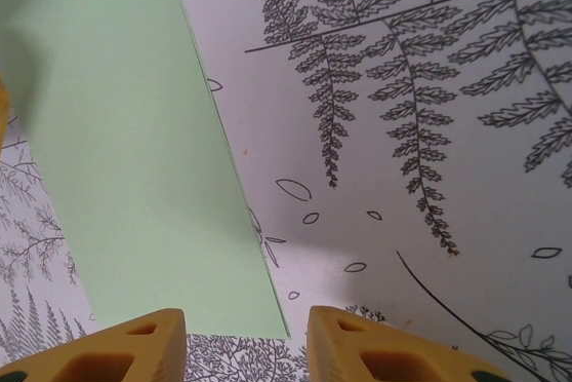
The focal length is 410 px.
### How far is the pale green sheet @ (81, 16) displaced sideways from the gripper fingers?
0.052 m to the left.

### How much more forward travel do the fingers need to be level with the pale green sheet @ (81, 16)?
0.066 m.

### Where does the pale green sheet @ (81, 16) lie vertically with respect to the gripper's line of approach, according to the wrist camera?
0.062 m up.

